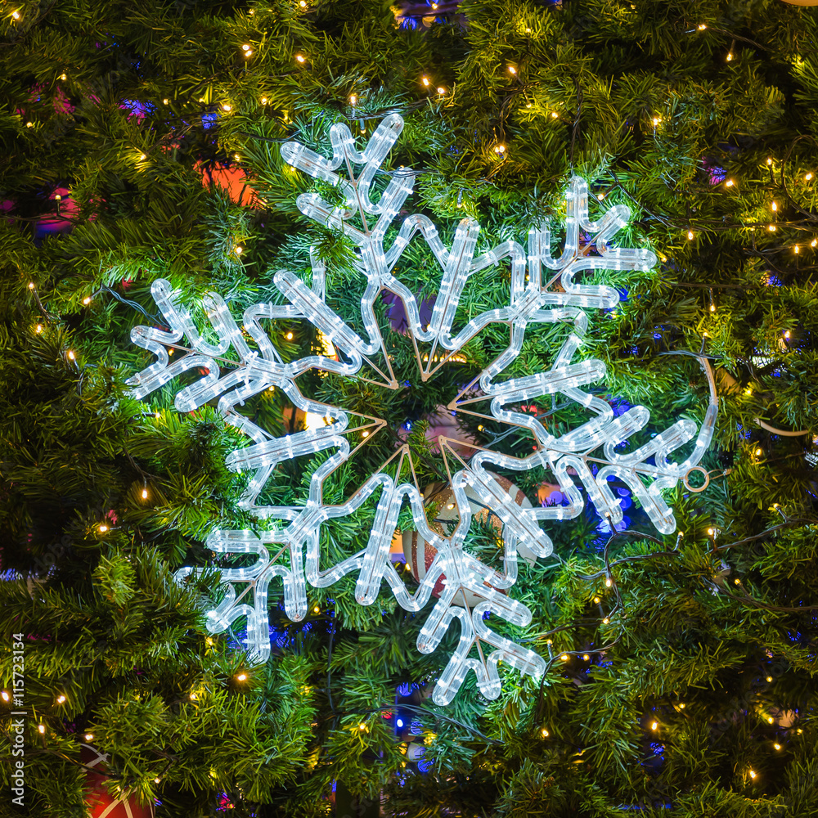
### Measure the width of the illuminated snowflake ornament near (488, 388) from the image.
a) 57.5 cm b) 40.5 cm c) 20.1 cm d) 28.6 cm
a

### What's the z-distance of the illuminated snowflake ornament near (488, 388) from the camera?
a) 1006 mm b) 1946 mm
a

